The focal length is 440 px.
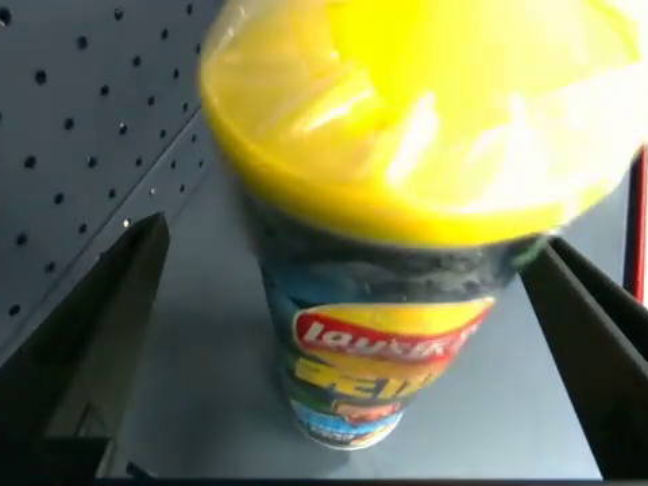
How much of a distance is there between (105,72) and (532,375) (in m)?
0.274

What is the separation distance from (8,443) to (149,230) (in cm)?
5.9

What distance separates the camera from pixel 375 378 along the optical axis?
116 millimetres

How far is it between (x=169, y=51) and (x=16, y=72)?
98 millimetres

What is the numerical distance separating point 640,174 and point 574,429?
0.668 feet

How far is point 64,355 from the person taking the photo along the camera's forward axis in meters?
0.076

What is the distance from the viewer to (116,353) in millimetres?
88

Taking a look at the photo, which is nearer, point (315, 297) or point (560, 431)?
point (315, 297)

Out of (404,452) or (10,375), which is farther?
(404,452)

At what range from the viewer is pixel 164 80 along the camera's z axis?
0.841 ft

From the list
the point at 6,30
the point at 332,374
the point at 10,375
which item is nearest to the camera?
the point at 10,375

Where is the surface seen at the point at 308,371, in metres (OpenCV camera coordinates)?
(-0.004, 0.036, 0.125)

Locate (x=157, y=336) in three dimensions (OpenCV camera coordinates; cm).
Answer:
(-9.9, 5.6, 26.0)

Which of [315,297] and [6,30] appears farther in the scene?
[6,30]

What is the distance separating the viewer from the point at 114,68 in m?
0.217

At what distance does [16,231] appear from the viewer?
0.627ft

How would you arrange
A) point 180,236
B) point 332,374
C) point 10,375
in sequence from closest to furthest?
1. point 10,375
2. point 332,374
3. point 180,236

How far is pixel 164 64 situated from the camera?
25.2 cm

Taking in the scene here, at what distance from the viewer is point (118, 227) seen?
0.840 ft

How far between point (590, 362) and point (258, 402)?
0.608 ft

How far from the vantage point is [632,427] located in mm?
80

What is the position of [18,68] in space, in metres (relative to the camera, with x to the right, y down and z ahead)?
(-0.120, -0.068, 0.171)

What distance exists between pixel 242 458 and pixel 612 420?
18.7 cm
